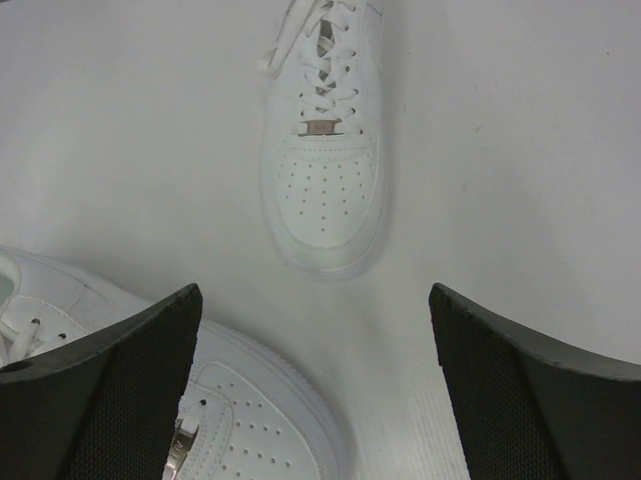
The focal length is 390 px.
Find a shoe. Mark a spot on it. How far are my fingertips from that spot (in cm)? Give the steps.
Where the fingertips would meet: at (313, 295), depth ~ 14.9 cm
Shoe: at (322, 160), depth ~ 24.8 cm
Ahead = object depth - fingertip depth = 24.8 - 14.9 = 9.9 cm
Right of the fingertips ~ 0.4 cm
Down from the fingertips ~ -7.2 cm
Straight-line distance = sqrt(ahead**2 + right**2 + down**2) = sqrt(9.9**2 + 0.4**2 + (-7.2)**2) = 12.2 cm
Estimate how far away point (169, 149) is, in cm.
34.2
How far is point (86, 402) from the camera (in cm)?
7.6
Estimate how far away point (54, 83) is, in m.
0.384
